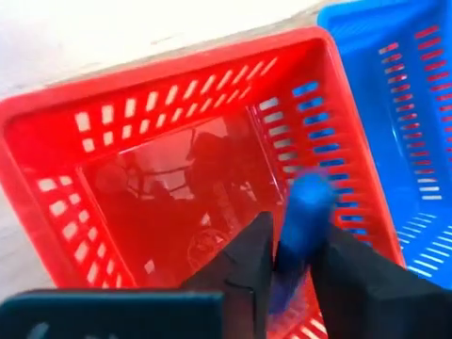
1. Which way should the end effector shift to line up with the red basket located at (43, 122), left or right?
Left
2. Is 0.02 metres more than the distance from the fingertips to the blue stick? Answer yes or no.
No
